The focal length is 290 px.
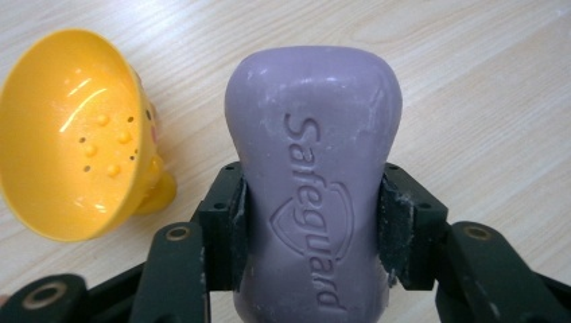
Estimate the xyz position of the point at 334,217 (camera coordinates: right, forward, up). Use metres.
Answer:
(0.013, 0.077, -0.015)

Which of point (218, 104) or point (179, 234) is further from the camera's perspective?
point (218, 104)

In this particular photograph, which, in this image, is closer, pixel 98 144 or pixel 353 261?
pixel 353 261

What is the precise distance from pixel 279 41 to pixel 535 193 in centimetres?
20.3

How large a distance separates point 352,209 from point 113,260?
0.521 feet

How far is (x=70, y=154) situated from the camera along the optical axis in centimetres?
17.1

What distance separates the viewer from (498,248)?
2.40 inches

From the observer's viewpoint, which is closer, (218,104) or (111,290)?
(111,290)

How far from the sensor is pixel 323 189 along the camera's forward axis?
0.076m

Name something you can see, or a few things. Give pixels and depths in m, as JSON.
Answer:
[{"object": "purple soap bar", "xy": [313, 167], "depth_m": 0.075}]

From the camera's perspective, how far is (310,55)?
0.242ft

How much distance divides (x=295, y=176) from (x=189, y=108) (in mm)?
157

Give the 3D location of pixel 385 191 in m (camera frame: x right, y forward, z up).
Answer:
(0.028, 0.082, -0.008)

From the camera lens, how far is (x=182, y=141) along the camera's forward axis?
7.85 inches

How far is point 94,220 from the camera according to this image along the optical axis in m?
0.150

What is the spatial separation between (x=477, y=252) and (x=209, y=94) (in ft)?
0.631

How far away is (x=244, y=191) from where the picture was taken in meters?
0.085

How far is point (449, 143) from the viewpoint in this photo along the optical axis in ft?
0.633
